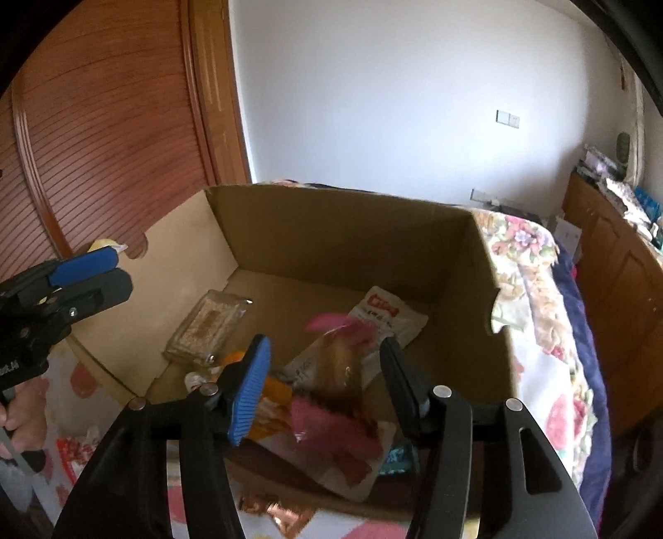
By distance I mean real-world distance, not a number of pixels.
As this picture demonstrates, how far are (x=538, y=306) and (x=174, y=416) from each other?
84.5cm

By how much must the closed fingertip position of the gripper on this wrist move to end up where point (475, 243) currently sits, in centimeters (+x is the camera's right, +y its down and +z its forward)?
(12.0, -6.2, 5.0)

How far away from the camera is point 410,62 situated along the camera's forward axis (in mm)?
1106

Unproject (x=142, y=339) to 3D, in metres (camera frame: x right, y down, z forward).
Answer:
(-0.185, 0.066, 0.205)

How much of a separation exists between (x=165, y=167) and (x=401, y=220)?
0.91m

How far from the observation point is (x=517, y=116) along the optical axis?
40.80 inches

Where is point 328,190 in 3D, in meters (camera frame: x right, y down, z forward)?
(0.004, -0.082, 0.237)

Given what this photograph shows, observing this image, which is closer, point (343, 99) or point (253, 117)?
point (343, 99)

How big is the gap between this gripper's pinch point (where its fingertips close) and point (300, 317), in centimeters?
15.2

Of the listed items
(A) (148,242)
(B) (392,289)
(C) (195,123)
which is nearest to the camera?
(A) (148,242)

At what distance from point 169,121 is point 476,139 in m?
1.70

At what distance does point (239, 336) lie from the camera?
259mm

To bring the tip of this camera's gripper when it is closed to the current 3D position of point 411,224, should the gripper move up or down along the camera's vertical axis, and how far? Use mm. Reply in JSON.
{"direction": "up", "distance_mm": 84}

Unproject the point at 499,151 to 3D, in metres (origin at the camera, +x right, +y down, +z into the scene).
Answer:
(1.155, -0.818, 1.248)

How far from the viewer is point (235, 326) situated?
0.868 feet

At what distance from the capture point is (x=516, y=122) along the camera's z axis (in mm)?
1066

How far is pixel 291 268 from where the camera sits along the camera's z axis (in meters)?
0.32

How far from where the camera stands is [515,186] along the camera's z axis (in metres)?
1.34

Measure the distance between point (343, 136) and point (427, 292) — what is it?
66.06 inches

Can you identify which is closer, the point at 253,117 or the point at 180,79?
the point at 180,79

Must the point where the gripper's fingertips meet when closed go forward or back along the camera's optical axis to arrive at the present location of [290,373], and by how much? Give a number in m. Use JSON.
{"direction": "forward", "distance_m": 0.081}

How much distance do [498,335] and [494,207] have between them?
6.011ft

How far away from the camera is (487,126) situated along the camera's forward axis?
3.888 ft

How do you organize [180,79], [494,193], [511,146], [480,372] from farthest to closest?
[494,193]
[511,146]
[180,79]
[480,372]

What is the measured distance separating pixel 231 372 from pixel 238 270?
27.6 centimetres

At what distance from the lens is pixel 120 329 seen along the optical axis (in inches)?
7.12

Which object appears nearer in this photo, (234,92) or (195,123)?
(195,123)
